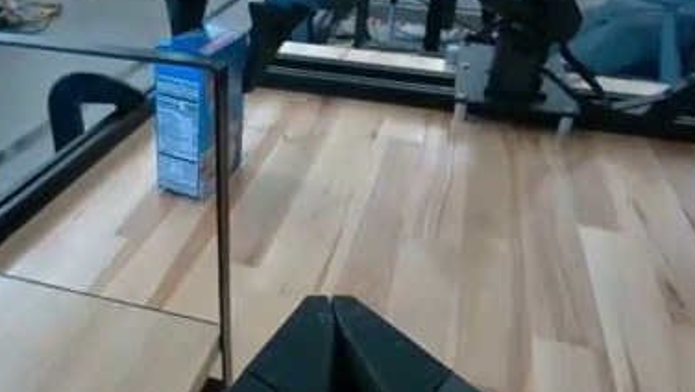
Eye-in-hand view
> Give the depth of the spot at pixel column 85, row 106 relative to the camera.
I'd say 58.6 centimetres.
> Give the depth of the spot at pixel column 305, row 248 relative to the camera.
I'd say 43.7 centimetres.
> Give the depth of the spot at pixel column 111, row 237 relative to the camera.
I'd say 42.5 centimetres.
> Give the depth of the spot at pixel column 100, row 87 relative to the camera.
I'd say 57.5 centimetres.
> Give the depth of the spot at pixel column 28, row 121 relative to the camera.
I'd say 265.6 centimetres.
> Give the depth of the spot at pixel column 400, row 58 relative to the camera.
I'd say 81.7 centimetres.
